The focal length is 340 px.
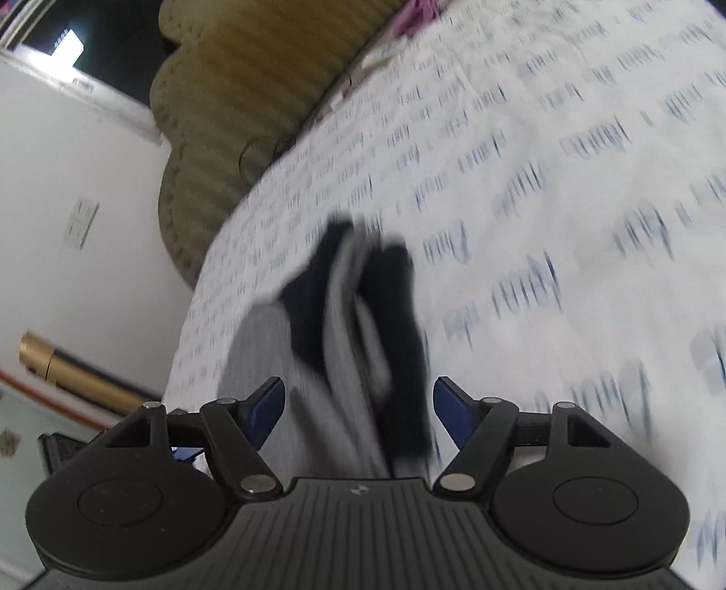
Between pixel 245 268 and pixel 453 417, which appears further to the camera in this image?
pixel 245 268

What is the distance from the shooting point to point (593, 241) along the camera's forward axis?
0.122 m

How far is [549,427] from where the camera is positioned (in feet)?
0.252

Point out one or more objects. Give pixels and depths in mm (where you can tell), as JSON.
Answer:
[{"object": "garment", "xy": [363, 326]}, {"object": "olive headboard", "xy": [236, 90], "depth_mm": 930}]

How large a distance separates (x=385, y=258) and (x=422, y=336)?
78mm

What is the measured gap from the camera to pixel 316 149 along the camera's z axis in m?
0.529

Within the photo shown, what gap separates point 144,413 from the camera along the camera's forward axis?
0.077 meters

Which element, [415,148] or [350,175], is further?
[350,175]

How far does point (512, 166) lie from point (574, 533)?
0.634ft

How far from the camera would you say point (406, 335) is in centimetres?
19.2

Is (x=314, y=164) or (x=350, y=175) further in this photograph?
(x=314, y=164)

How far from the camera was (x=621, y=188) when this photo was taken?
0.379 feet

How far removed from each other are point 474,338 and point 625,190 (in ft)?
0.344

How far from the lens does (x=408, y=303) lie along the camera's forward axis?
203mm

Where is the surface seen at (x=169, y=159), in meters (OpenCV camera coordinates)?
(-0.623, -0.474, 0.914)

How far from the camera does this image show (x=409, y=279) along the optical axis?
21.2 centimetres

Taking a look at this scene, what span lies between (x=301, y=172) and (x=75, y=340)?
107.8 cm

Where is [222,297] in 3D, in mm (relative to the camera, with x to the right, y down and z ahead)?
(-243, -10, 568)
